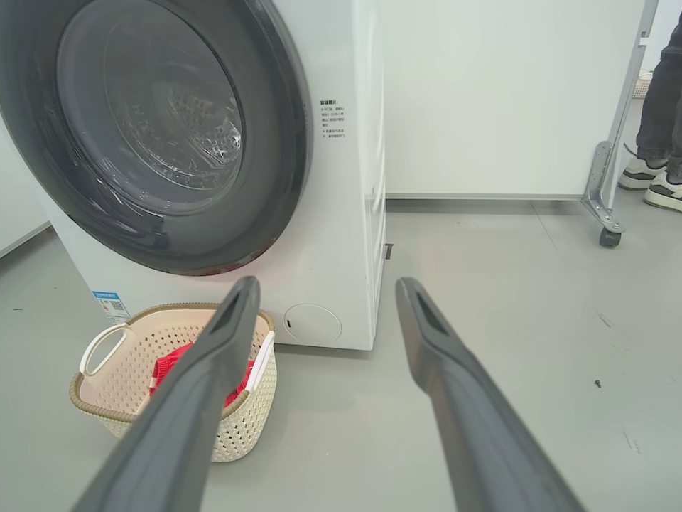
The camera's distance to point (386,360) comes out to 665 mm.
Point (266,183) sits 433 mm from the camera.
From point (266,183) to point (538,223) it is 912 mm.
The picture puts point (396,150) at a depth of 1055 mm.
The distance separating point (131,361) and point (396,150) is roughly 863 mm.
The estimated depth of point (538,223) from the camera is 1060 mm.
